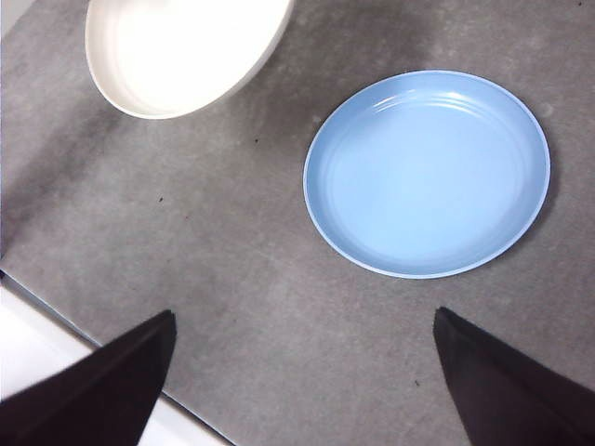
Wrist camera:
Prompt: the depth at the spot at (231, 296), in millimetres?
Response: 385 millimetres

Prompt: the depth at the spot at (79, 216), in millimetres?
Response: 480 millimetres

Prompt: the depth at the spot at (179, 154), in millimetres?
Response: 472 millimetres

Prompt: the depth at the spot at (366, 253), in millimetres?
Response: 354 millimetres

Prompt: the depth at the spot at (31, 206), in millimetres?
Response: 510 millimetres

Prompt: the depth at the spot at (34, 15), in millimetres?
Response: 692 millimetres

